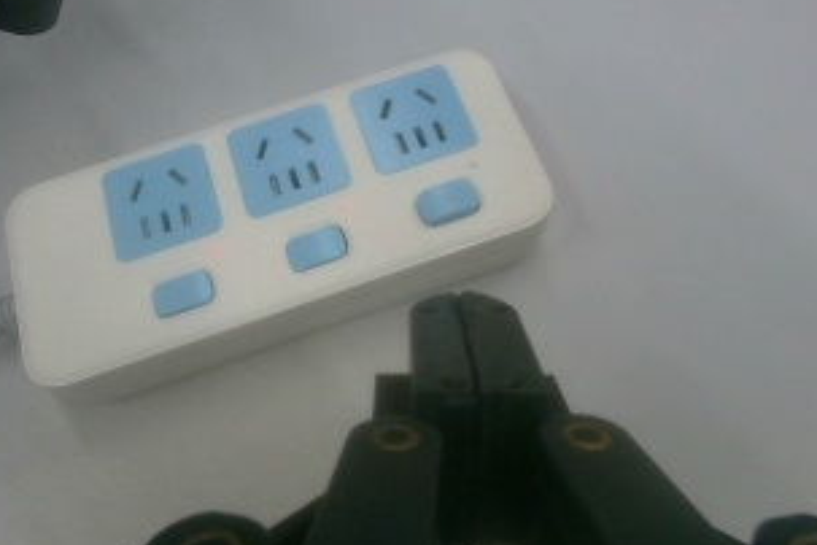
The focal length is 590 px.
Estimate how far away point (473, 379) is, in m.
0.09
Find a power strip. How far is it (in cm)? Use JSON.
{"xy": [281, 206], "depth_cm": 18.0}
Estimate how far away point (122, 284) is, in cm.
17.5
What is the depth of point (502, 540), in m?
0.08
